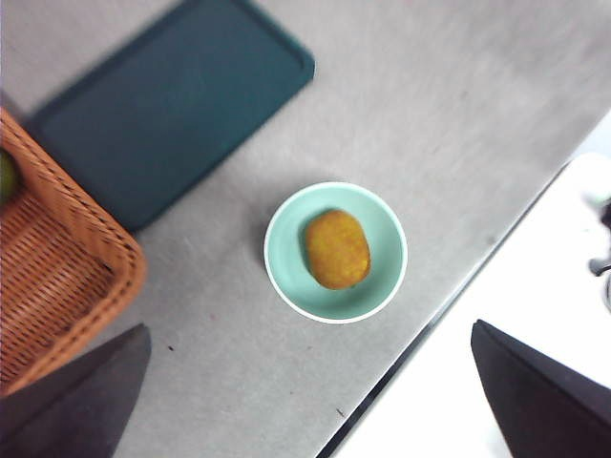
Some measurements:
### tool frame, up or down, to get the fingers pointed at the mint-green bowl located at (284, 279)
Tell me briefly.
It's down.

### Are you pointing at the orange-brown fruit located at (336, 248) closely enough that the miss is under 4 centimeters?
nope

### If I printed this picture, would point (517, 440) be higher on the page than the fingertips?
Nope.

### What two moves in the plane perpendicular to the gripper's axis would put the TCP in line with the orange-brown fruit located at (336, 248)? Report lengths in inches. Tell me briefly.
Move 0.8 inches to the right and 3.0 inches down.

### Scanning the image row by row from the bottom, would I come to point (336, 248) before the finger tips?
Nope.

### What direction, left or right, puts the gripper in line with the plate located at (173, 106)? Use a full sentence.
Relative to my fingers, the plate located at (173, 106) is on my left.

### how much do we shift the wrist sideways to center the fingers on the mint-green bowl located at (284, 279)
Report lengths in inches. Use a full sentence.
With respect to the gripper tips, the lateral displacement of the mint-green bowl located at (284, 279) is 1.1 inches to the left.

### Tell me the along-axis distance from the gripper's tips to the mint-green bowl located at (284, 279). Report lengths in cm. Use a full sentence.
Projected onto the approach axis, the distance from the fingertips to the mint-green bowl located at (284, 279) comes to 24.8 centimeters.

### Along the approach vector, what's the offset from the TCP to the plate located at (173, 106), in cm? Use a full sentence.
Along where the gripper points, the separation between its tips and the plate located at (173, 106) is 35.3 centimeters.

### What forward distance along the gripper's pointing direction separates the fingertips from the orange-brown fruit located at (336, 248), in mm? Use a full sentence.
The approach depth from the fingertips to the orange-brown fruit located at (336, 248) is about 239 millimeters.

